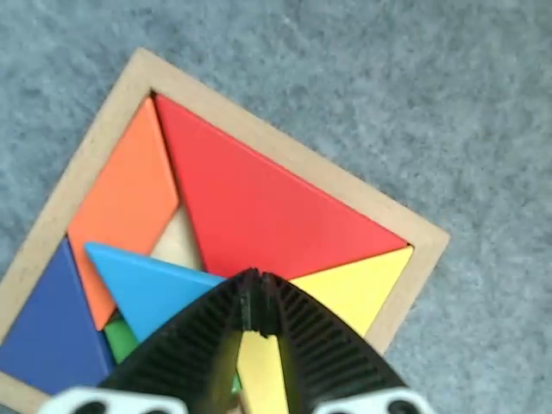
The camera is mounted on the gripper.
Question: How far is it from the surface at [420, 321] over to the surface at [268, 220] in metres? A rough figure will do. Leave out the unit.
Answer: 0.07

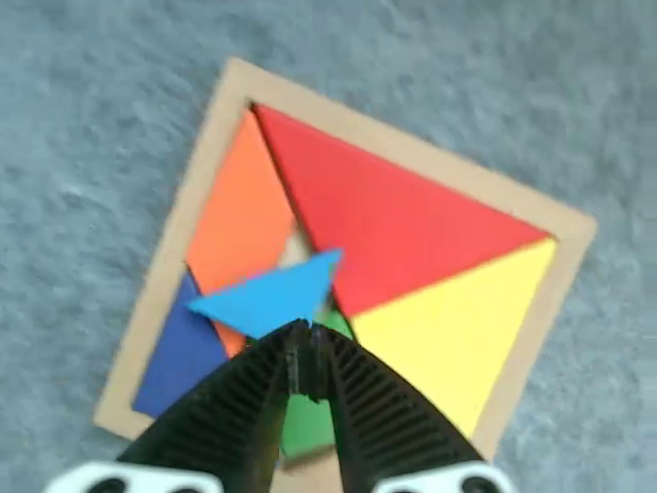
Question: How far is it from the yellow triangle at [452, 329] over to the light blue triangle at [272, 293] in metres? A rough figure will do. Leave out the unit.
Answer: 0.06

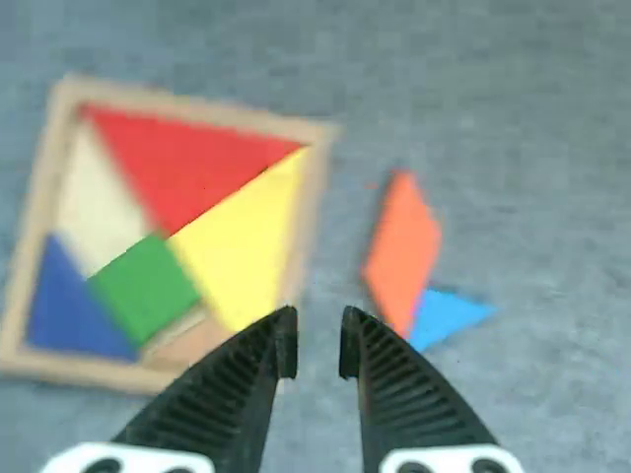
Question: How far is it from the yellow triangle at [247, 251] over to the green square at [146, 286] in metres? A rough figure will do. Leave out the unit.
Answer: 0.04

